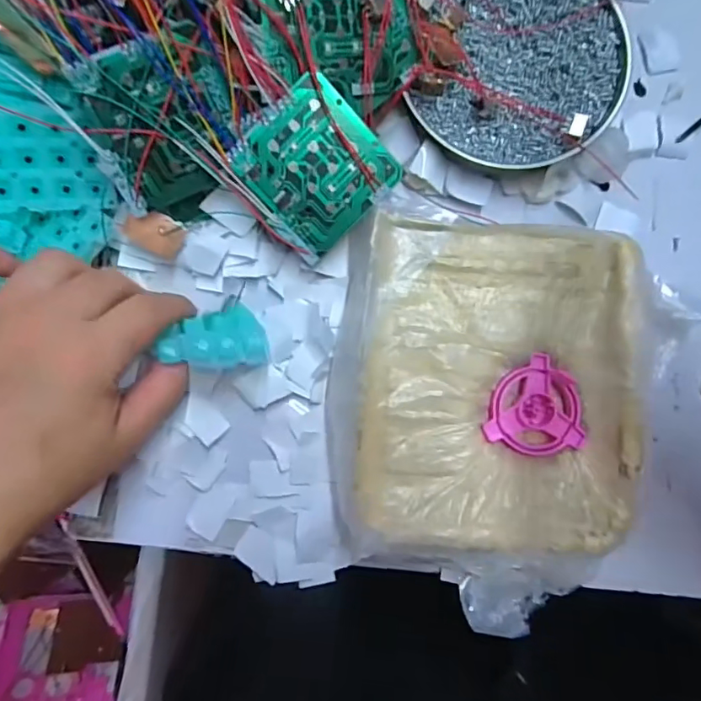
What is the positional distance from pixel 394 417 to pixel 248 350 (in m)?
0.09

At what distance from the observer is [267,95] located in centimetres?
26.4

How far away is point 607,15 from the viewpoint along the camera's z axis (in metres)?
0.29

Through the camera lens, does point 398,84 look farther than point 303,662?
No

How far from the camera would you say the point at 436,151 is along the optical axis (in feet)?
0.98

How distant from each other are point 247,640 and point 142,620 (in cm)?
21.5

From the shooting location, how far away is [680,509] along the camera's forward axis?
0.983 ft

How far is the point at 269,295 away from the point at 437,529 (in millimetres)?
163

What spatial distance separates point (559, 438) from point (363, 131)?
0.656 feet

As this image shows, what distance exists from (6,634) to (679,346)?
0.73 m

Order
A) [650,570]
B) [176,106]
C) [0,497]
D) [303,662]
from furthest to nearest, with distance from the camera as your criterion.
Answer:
[303,662], [650,570], [176,106], [0,497]

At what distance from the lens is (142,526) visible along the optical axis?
30.6 centimetres

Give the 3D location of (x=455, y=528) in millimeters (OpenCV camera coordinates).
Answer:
(55, 92, 265)

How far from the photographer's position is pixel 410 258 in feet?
0.92

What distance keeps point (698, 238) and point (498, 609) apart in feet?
0.84

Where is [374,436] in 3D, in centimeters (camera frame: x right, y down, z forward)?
(1.3, 4.6, 27.9)

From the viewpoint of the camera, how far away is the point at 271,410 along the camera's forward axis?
307mm

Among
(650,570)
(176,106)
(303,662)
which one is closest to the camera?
(176,106)

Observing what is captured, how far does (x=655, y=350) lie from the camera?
30.0 cm

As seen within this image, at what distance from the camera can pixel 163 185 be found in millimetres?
276

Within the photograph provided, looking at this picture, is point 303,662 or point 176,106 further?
point 303,662

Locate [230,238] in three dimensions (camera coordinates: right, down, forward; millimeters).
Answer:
(-69, -65, 299)
